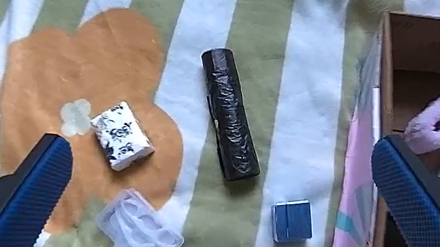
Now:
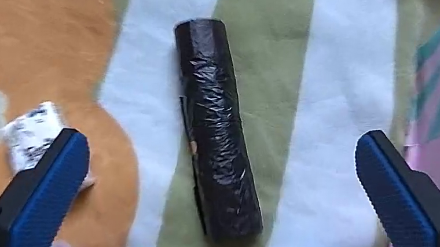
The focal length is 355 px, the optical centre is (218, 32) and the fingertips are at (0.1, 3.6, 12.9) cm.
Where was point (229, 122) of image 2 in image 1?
[237, 107]
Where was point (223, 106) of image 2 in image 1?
[233, 98]
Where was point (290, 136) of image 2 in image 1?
[274, 117]
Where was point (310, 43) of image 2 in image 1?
[285, 61]
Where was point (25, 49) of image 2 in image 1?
[101, 72]
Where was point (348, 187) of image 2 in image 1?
[313, 147]
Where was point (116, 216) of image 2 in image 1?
[169, 170]
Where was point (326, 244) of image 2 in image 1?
[301, 183]
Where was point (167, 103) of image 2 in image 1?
[198, 100]
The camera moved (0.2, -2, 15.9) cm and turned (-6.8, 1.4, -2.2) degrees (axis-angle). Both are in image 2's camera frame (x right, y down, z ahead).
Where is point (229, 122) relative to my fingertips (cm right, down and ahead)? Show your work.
In image 1: (237, 107)
Lens distortion: small
With the camera's turn undone = (237, 107) rotated by (6.8, -1.4, 2.2) degrees = (226, 64)
Disparity in y = 64 - 122 = -58 px
Pixels from centre = 64 - 32 = 32 px
Depth = (focal length × move down - pixels from centre × move ahead) / disparity = (355 × (-2) - 32 × 15.9) / (-58) = (-710 - 508.8) / (-58) = -1218.8 / (-58) = 21.0 cm
Right of the camera ≈ 0.7 cm
Down from the camera ≈ 5.5 cm
Offset = (right, down, depth) - fingertips = (0.7, 5.5, 21.0) - (0.1, 3.6, 12.9) = (0.6, 1.9, 8.1) cm
Would the fingertips close on that exact spot? no
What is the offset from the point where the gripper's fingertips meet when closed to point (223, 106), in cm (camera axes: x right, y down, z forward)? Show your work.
In image 1: (233, 98)
Lens distortion: small
With the camera's turn undone = (233, 98) rotated by (6.8, -1.4, 2.2) degrees = (222, 55)
Disparity in y = 55 - 106 = -51 px
Pixels from centre = 55 - 32 = 23 px
Depth = (focal length × move down - pixels from centre × move ahead) / disparity = (355 × (-2) - 23 × 15.9) / (-51) = (-710 - 365.7) / (-51) = -1075.7 / (-51) = 21.1 cm
Right of the camera = (x - centre x) × depth / focal length = (223 - 218) × 21.1 / 355 = 0.3 cm
Down from the camera = (y - centre y) × depth / focal length = (106 - 32) × 21.1 / 355 = 4.4 cm
Offset = (right, down, depth) - fingertips = (0.3, 4.4, 21.1) - (0.1, 3.6, 12.9) = (0.2, 0.8, 8.2) cm
Would the fingertips close on that exact spot? no
